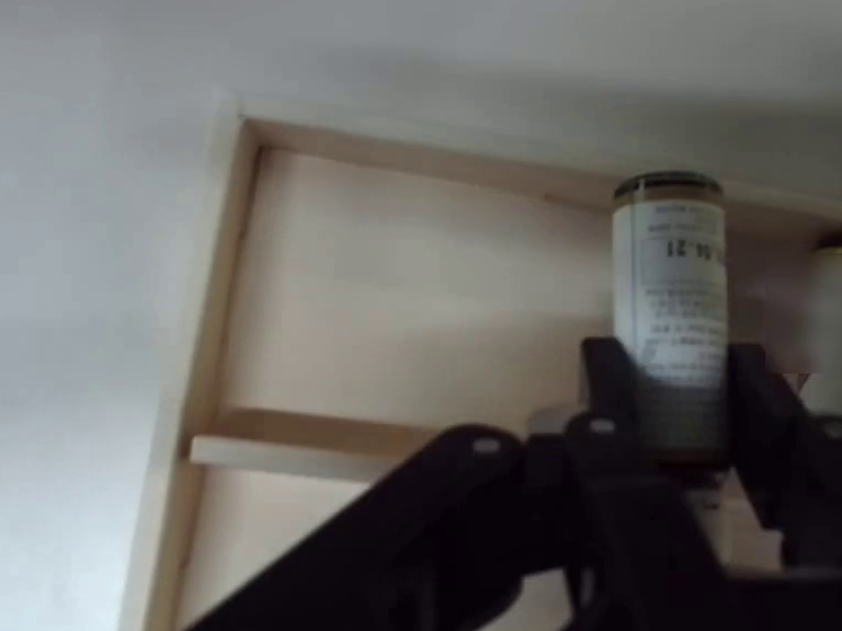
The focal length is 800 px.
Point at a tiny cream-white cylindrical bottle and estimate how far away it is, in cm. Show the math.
Location: (669, 279)
Opposite edges: (613, 325), (728, 321)
Span in pixels = √((728 − 613)² + (325 − 321)²) = 115 px
True span ≈ 2.3 cm
Distance from the camera = focal length × true span / span in pixels = 800 × 2.3 / 115 = 16.0 cm
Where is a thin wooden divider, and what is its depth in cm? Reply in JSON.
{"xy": [286, 455], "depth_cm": 20.3}
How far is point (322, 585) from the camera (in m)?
0.091
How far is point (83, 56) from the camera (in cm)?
21.8
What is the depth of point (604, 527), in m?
0.096
